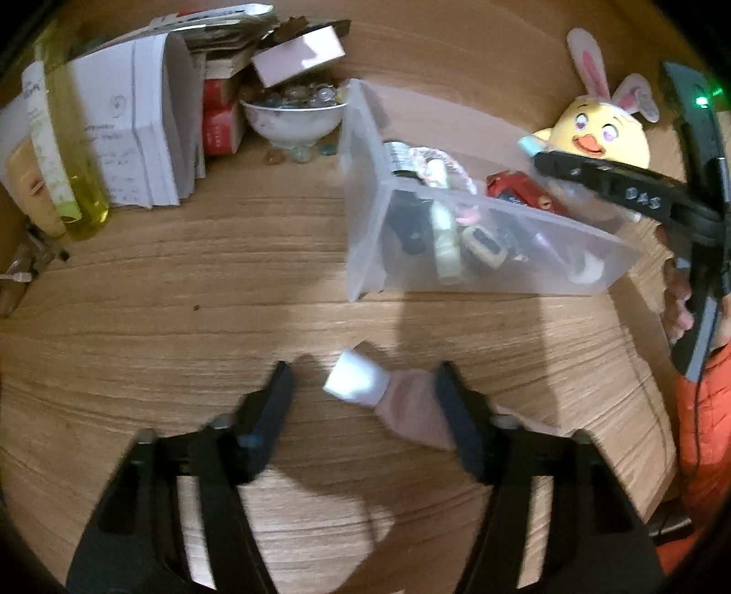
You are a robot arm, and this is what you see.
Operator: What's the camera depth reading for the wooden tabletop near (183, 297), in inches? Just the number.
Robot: 5.3
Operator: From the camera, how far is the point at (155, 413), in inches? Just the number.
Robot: 3.9
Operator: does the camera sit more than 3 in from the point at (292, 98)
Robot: Yes.
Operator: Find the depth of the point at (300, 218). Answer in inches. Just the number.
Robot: 7.3
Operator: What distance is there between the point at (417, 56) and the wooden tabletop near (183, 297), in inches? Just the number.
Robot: 12.9
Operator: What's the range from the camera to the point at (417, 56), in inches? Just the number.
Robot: 9.0
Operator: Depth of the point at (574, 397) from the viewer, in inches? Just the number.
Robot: 5.7
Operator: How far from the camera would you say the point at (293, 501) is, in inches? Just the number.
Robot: 3.7
